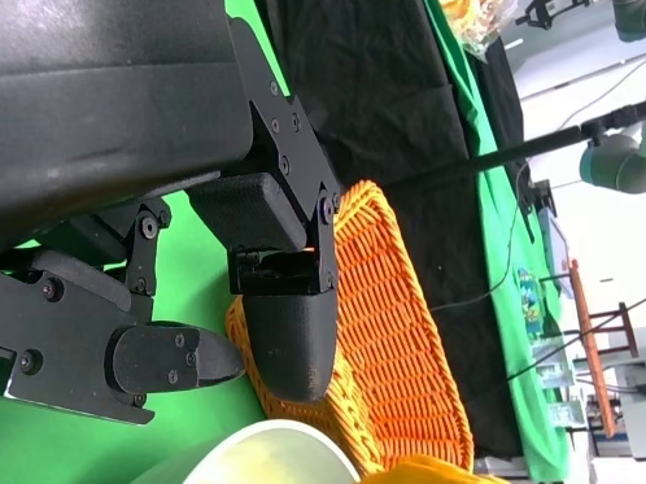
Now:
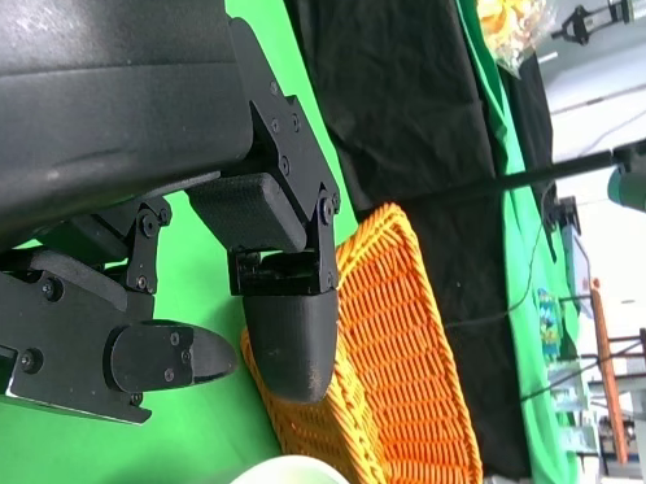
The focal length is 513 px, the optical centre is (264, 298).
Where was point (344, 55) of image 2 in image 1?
[313, 46]
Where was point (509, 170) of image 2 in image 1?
[482, 151]
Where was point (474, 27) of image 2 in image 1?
[439, 14]
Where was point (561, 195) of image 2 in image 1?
[535, 179]
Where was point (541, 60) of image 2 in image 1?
[507, 46]
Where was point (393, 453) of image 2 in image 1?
[384, 431]
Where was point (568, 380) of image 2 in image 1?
[553, 356]
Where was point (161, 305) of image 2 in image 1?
hidden
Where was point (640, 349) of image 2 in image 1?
[620, 322]
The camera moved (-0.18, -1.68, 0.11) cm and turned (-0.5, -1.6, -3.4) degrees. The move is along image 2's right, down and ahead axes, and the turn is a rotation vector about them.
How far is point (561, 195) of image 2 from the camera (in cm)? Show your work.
Same point in image 1: (535, 179)
Lens distortion: small
With the camera's turn undone = (535, 179) rotated by (0.5, 1.6, 3.4) degrees = (561, 189)
Shift in y = 189 - 195 = -6 px, too small to triangulate
Depth: about 172.5 cm
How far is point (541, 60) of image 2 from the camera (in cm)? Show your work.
Same point in image 1: (507, 46)
Lens distortion: small
With the camera's turn undone = (507, 46) rotated by (0.5, 1.6, 3.4) degrees = (541, 52)
Shift in y = 52 - 60 = -8 px, too small to triangulate
Depth: about 131.8 cm
